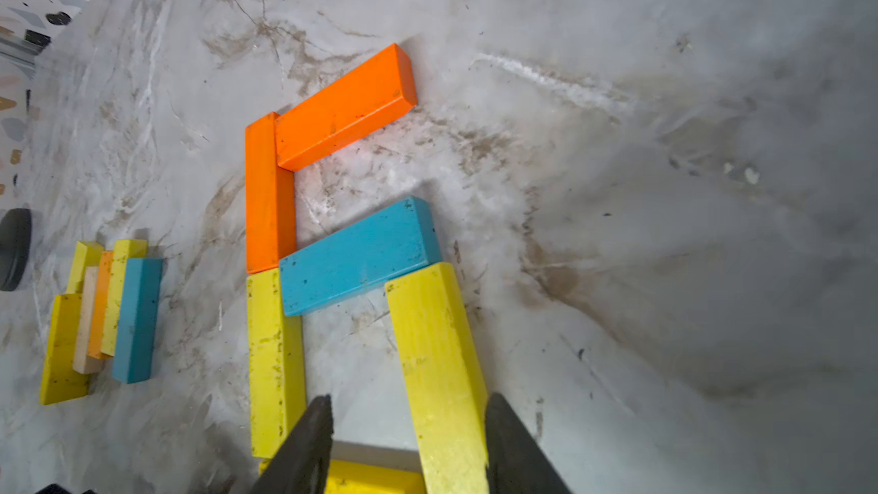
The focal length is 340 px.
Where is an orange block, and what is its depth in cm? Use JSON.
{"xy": [370, 98], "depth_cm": 16.9}
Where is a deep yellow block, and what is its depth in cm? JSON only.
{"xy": [133, 248], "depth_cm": 29.0}
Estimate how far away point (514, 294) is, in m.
0.136
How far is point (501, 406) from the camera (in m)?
0.087
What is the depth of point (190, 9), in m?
0.316
